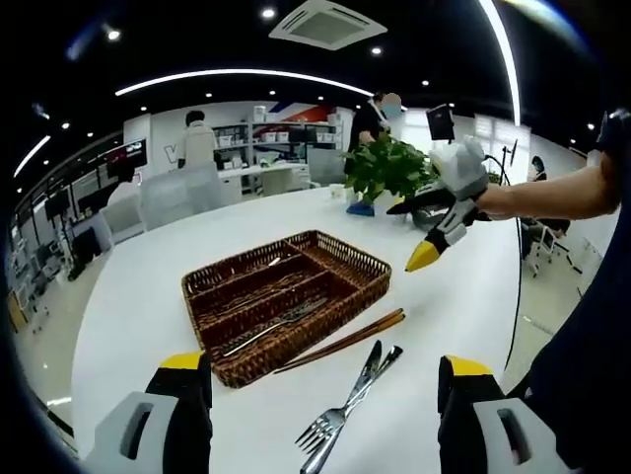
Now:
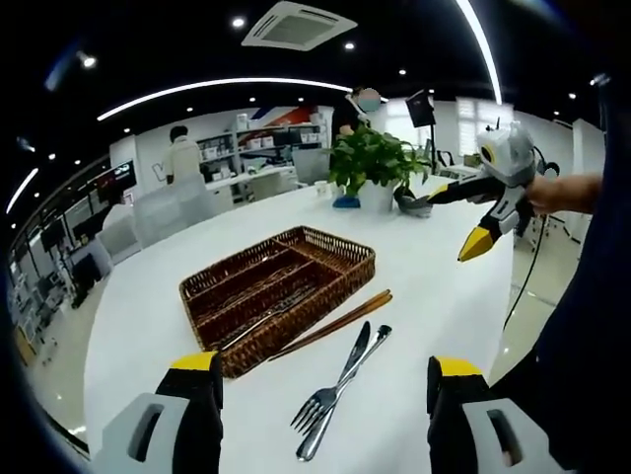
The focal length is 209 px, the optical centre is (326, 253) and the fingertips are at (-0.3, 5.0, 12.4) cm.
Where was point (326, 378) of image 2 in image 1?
[335, 398]
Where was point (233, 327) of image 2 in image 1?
[237, 332]
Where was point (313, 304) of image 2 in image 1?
[326, 318]
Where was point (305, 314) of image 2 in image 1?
[317, 328]
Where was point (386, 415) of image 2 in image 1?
[394, 438]
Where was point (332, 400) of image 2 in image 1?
[340, 421]
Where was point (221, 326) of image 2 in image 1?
[225, 330]
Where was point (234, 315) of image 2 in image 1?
[239, 320]
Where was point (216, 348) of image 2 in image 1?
[217, 353]
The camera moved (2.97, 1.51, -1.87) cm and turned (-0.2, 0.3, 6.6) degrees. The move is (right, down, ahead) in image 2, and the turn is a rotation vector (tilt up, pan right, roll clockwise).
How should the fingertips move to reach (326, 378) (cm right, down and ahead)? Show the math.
Same point in image 1: (335, 398)
Lens distortion: too large to triangulate
Depth ~ 23.3 cm
Right of the camera ~ 0.0 cm
Down from the camera ~ 15.9 cm
Offset = (right, down, depth) - fingertips = (0.0, 15.9, 23.3) - (-0.3, 5.0, 12.4) = (0.3, 10.9, 10.9) cm
Is that point where the fingertips would close? no
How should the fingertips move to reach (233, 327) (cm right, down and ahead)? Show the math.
Same point in image 1: (237, 332)
Lens distortion: too large to triangulate
Depth ~ 30.7 cm
Right of the camera ~ -15.4 cm
Down from the camera ~ 12.1 cm
Offset = (right, down, depth) - fingertips = (-15.4, 12.1, 30.7) - (-0.3, 5.0, 12.4) = (-15.1, 7.1, 18.3) cm
Is that point where the fingertips would close? no
